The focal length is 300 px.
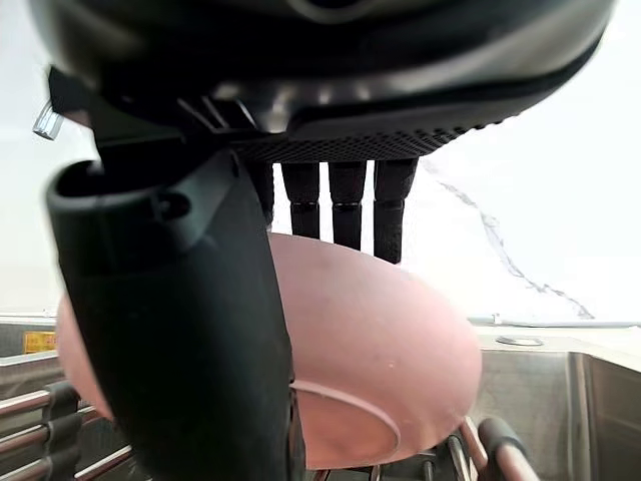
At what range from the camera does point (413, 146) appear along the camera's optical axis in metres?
0.075

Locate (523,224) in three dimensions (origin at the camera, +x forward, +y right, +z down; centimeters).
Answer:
(35.5, 23.0, -2.3)

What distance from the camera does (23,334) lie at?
0.365m

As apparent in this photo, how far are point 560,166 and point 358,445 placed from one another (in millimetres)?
399

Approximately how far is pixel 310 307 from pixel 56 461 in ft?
0.558

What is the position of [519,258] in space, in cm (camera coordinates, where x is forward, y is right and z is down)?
(35.1, 22.3, 1.6)

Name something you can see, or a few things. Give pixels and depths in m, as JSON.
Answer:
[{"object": "cup", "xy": [381, 372], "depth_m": 0.088}]

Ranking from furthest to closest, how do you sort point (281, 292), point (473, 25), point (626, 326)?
point (626, 326) → point (281, 292) → point (473, 25)

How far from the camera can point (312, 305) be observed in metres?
0.084

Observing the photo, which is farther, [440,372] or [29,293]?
[29,293]

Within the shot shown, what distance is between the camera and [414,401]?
0.308ft

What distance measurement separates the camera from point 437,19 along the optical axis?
0.129ft

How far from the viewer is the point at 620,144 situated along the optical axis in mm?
341

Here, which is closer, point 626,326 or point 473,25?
point 473,25

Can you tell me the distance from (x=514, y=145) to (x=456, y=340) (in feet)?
1.190

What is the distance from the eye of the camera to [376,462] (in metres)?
0.109

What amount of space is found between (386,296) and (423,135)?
45 millimetres

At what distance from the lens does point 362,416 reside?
0.091 m
